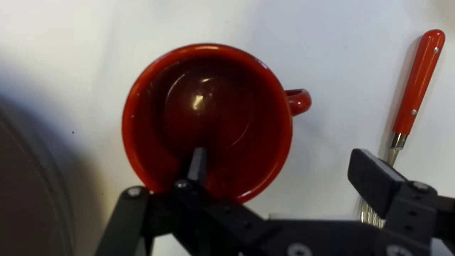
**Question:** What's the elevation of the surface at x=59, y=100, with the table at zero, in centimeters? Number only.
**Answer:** 0.0

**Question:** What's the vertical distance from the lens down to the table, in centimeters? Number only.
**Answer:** 21.8

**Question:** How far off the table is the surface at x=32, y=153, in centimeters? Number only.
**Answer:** 4.6

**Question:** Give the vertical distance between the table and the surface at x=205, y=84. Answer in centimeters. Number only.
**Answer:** 1.5

